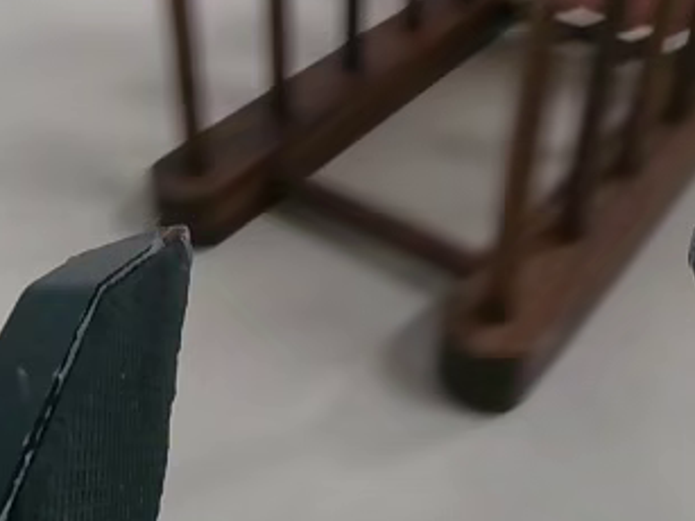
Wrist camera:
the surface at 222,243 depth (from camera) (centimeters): 25.1
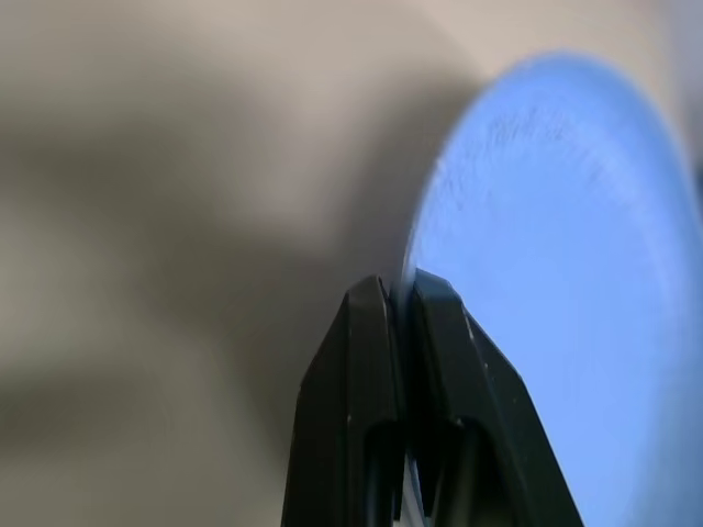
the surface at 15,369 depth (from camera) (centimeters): 8.1
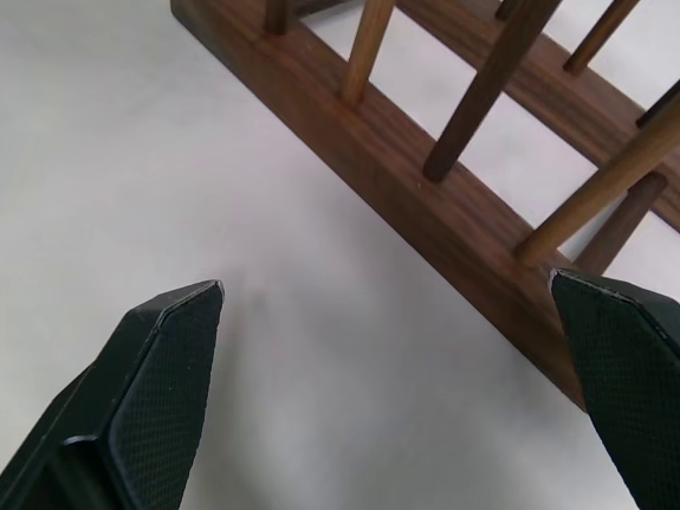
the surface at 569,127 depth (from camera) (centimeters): 19.8
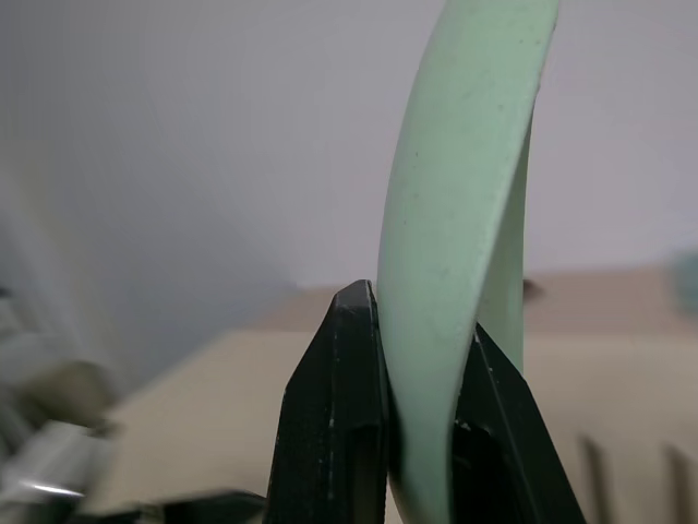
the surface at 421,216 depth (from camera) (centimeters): 6.0
